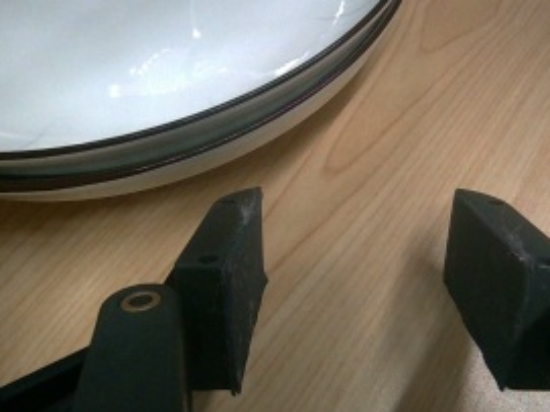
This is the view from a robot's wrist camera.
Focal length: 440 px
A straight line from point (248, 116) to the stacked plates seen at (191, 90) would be 1.7 inches long.
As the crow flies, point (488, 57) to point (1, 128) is 5.8 inches.
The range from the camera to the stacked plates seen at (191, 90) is 5.1 inches.
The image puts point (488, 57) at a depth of 5.5 inches.
